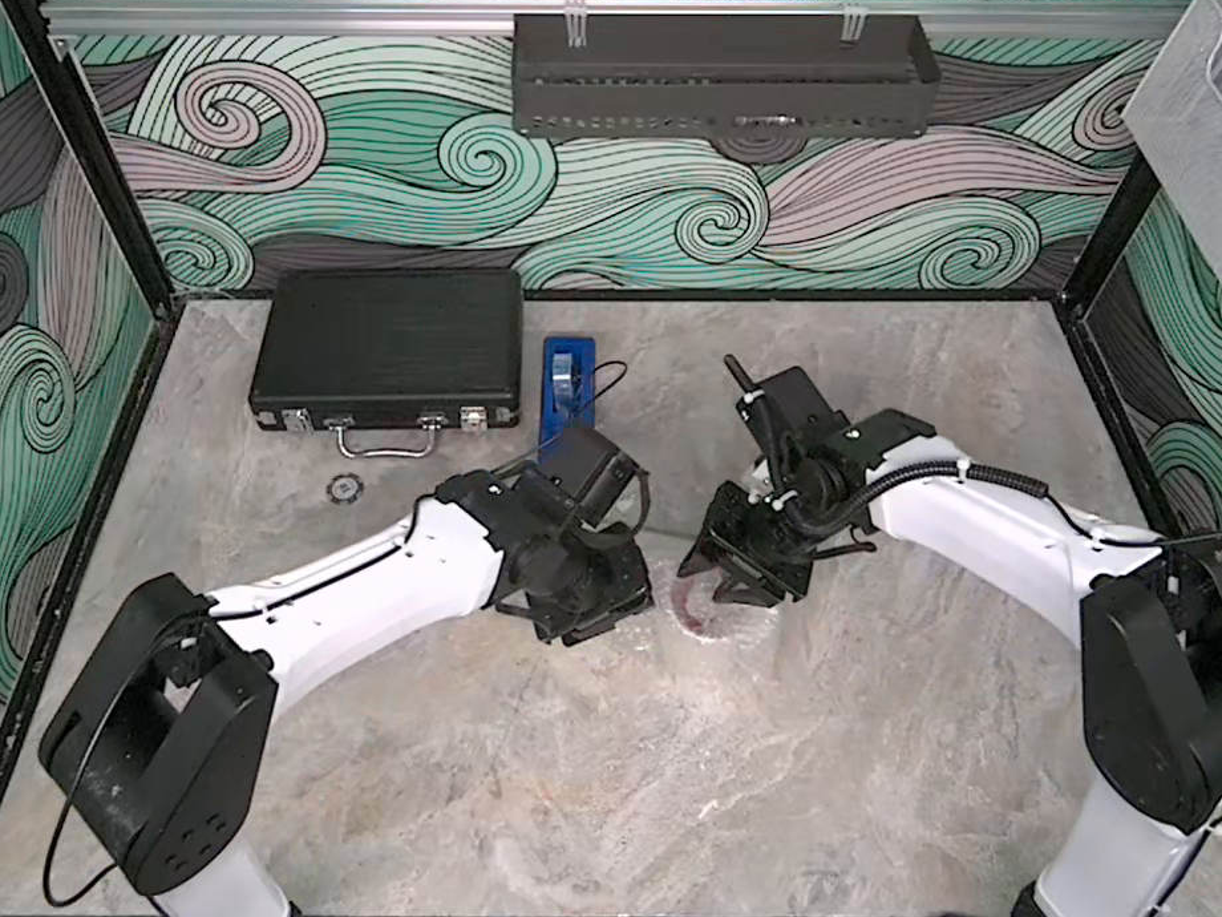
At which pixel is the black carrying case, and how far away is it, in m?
(326, 356), 1.101 m
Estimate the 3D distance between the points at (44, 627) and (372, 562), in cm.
64.0
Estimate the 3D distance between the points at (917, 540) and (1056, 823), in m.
0.40
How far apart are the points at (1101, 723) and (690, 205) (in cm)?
80.0
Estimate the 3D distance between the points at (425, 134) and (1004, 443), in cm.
74.6
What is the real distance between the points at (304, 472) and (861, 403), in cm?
64.2
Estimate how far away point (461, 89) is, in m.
1.07
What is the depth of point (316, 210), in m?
1.17
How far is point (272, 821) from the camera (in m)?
0.83
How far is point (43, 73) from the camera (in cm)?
100.8
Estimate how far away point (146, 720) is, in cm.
48.1
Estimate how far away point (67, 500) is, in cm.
106.3
